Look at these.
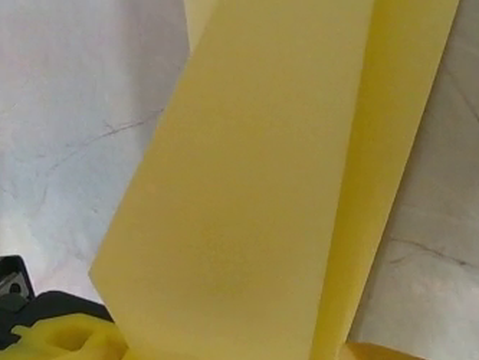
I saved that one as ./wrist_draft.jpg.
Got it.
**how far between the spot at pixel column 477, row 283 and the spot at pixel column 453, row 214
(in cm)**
About 1.3 cm.

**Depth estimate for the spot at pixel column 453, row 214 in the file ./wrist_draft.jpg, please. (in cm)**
About 10.2 cm.

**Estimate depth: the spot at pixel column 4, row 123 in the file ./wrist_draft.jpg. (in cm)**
About 25.4 cm.

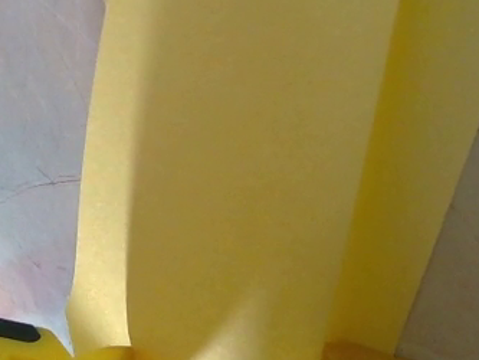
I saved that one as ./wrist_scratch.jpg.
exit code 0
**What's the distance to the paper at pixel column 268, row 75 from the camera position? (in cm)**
About 7.6 cm.

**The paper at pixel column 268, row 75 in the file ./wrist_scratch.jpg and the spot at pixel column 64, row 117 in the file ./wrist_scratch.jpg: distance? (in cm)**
About 7.2 cm.

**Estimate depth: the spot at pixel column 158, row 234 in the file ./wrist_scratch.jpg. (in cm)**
About 9.6 cm.

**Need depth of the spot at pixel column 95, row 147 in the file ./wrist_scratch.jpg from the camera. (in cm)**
About 10.3 cm.

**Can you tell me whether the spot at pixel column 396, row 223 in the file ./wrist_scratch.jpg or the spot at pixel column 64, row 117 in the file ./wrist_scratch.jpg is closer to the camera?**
The spot at pixel column 396, row 223 in the file ./wrist_scratch.jpg.

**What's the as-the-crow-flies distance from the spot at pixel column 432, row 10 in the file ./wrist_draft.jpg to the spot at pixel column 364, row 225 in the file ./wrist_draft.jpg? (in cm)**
About 4.2 cm.

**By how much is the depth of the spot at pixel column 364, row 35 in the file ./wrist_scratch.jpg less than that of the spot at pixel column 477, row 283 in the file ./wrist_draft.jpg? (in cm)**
3.5 cm.

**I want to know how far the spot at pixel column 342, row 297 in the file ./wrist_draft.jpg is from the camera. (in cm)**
About 11.9 cm.

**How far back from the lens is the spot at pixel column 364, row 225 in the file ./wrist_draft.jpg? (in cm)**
About 11.3 cm.

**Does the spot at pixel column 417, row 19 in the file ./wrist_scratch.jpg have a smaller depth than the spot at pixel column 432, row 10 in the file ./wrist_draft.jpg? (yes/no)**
Yes.

